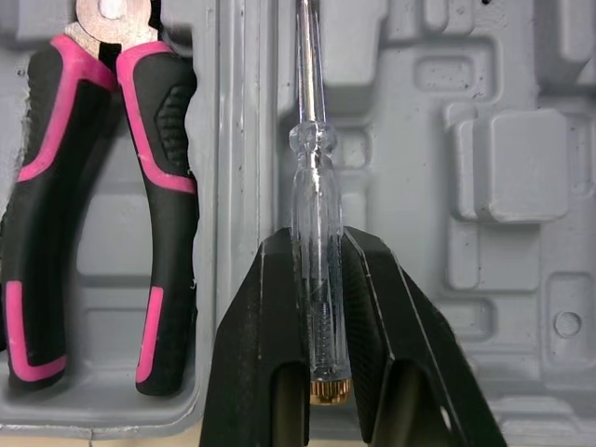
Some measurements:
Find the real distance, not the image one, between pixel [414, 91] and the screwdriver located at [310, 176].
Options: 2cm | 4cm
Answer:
4cm
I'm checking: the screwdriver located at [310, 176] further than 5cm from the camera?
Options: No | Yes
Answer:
Yes
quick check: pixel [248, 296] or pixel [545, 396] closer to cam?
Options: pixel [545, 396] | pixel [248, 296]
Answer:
pixel [248, 296]
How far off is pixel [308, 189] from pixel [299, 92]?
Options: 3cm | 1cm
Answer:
3cm
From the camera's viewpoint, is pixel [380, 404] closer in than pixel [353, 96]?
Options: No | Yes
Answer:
Yes
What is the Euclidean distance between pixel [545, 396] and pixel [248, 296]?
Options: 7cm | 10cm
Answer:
10cm
